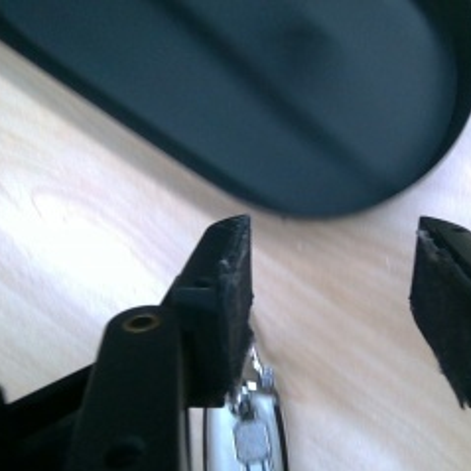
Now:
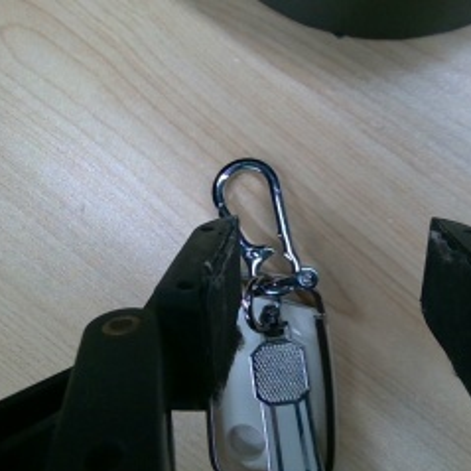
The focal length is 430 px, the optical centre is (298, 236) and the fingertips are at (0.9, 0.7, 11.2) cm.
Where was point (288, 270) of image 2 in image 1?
[255, 377]
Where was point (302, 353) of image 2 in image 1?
[265, 428]
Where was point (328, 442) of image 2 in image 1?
out of view
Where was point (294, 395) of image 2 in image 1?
[261, 454]
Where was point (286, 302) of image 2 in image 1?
[255, 395]
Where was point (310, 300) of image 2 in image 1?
[270, 392]
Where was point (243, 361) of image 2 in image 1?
[227, 433]
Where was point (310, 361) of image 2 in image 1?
[270, 433]
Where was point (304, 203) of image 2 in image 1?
[266, 328]
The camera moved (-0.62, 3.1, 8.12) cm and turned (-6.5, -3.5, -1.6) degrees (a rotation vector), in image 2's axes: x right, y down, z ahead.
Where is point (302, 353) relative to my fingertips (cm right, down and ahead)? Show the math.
In image 1: (265, 428)
Lens distortion: small
With the camera's turn undone = (265, 428) rotated by (6.5, 3.5, 1.6) degrees = (288, 371)
Parallax in y = 371 − 353 = 18 px
Pixels from centre = 371 − 236 = 135 px
Depth = (focal length × move down − pixels from centre × move ahead) / parallax = (430 × 3.1 − 135 × 8.12) / 18 = (1333 − 1096.2) / 18 = 236.8 / 18 = 13.2 cm
Right of the camera = (x − centre x) × depth / focal length = (302 − 298) × 13.2 / 430 = 0.1 cm
Down from the camera = (y − centre y) × depth / focal length = (353 − 236) × 13.2 / 430 = 3.6 cm
From the fingertips = (right, down, depth) − fingertips = (0.1, 3.6, 13.2) − (0.9, 0.7, 11.2) = (-0.8, 2.9, 2.0) cm
If I closed now, would that point be between the fingertips? no
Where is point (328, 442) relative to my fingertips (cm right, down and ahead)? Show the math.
In image 1: out of view, so can't triangulate
Estimated depth ≈ 12.7 cm
Right of the camera = (x − centre x) × depth / focal length = (328 − 298) × 12.7 / 430 = 0.9 cm
Down from the camera = (y − centre y) × depth / focal length = (442 − 236) × 12.7 / 430 = 6.1 cm
From the fingertips = (right, down, depth) − fingertips = (0.9, 6.1, 12.7) − (0.9, 0.7, 11.2) = (0.0, 5.4, 1.5) cm
If I closed now, would that point be between the fingertips? no
